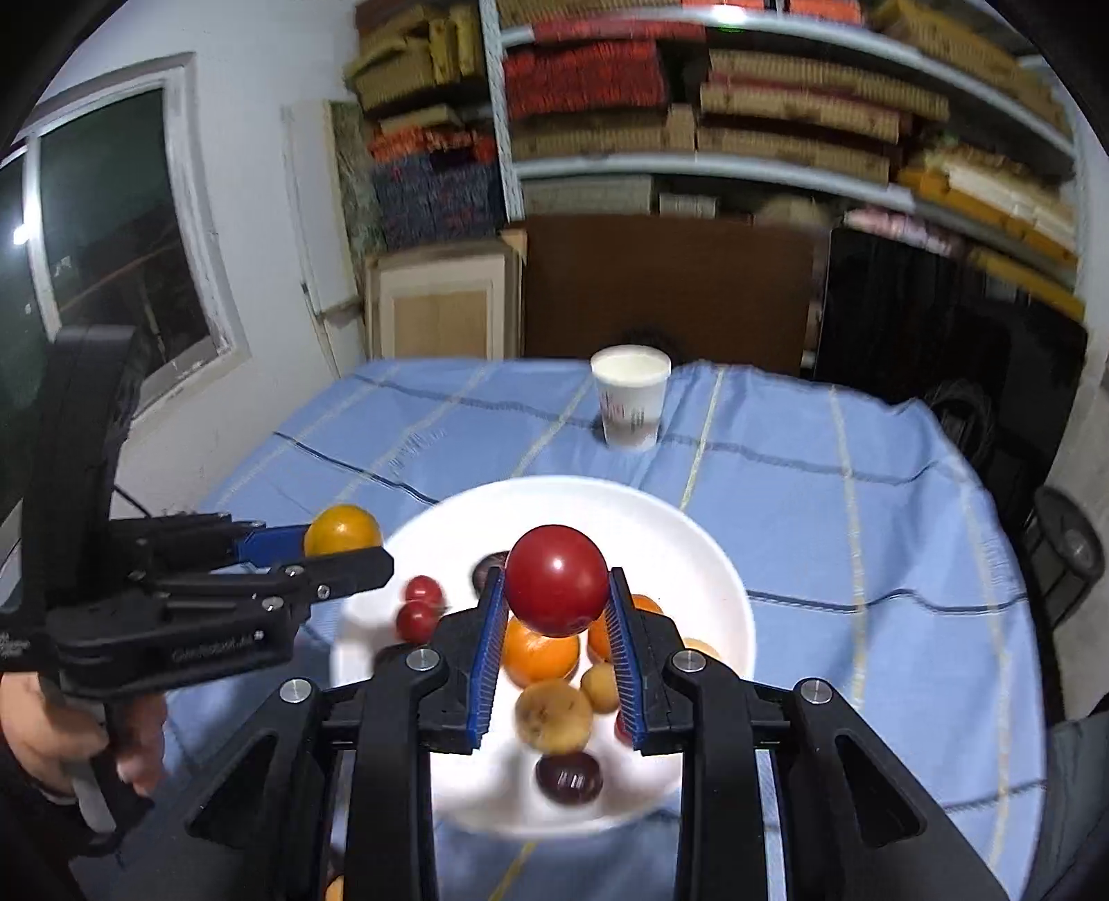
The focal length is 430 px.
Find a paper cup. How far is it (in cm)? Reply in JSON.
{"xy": [629, 373], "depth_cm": 36.7}
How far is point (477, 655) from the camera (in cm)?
8.1
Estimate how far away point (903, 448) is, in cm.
36.0
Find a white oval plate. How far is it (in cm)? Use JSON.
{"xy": [671, 561], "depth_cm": 28.2}
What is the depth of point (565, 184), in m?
1.052
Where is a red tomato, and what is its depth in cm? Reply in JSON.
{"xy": [556, 574], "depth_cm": 10.8}
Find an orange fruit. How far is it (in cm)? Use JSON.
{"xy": [533, 658], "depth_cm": 21.5}
